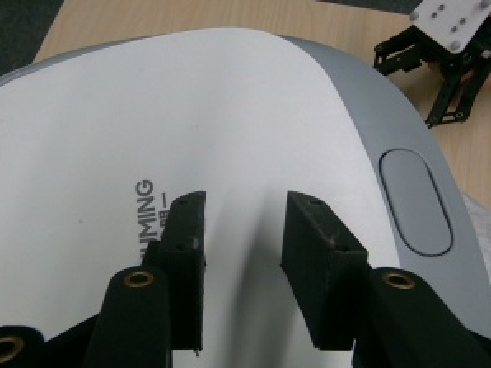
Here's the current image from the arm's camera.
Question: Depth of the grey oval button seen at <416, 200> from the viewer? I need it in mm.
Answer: about 130 mm

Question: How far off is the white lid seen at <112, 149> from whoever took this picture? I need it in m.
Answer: about 0.141 m

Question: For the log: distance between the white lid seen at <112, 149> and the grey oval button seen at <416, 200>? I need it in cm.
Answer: about 11.6 cm

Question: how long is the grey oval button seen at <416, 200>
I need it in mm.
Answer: about 41 mm

